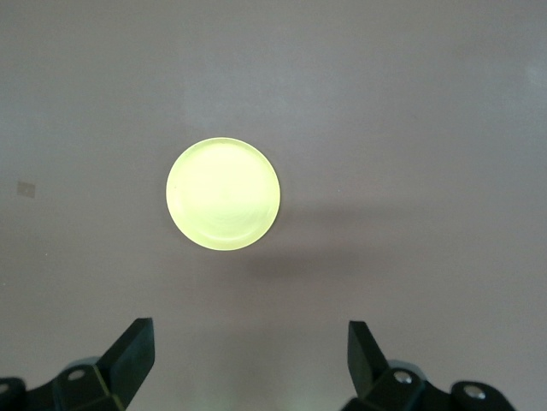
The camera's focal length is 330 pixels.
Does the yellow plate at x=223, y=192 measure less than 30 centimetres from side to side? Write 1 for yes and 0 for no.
1
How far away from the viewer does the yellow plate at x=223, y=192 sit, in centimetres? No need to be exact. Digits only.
55
